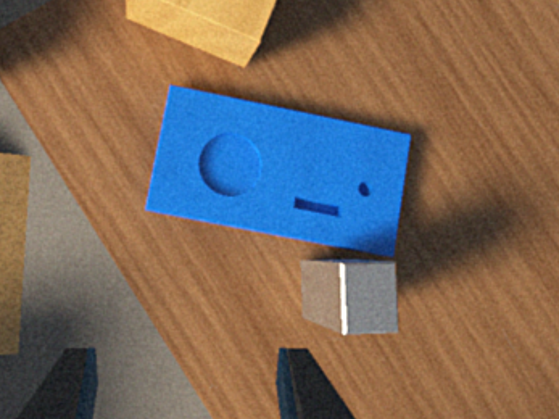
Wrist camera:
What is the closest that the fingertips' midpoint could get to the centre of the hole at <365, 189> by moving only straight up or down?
3.9 inches
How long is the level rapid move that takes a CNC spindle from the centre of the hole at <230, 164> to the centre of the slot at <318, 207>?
1.6 inches
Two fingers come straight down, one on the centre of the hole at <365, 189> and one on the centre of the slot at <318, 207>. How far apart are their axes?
0.9 inches
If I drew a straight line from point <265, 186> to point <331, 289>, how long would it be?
2.3 inches
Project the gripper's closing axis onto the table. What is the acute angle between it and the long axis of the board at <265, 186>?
10°
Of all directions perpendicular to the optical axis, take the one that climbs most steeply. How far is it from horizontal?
12°
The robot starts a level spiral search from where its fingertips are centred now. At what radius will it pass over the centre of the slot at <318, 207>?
3.0 inches
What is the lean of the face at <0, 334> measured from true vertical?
62°
